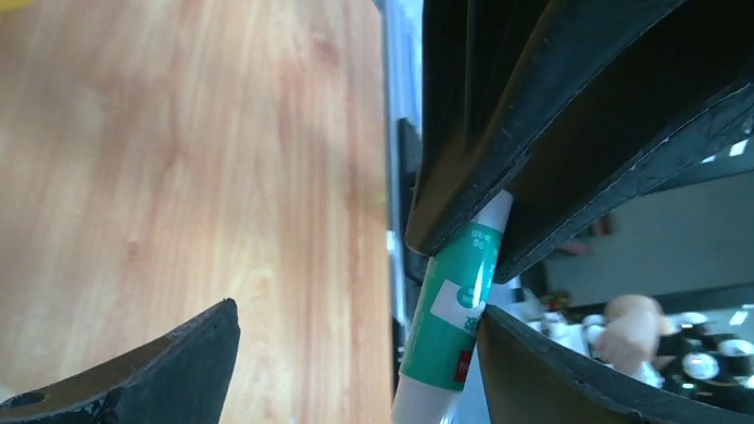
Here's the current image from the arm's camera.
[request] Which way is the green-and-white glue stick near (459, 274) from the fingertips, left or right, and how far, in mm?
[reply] Right 29 mm.
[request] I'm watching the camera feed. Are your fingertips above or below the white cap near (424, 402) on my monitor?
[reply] Above.
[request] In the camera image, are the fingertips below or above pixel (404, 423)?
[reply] Above.
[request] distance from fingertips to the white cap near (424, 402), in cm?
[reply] About 3.5 cm.
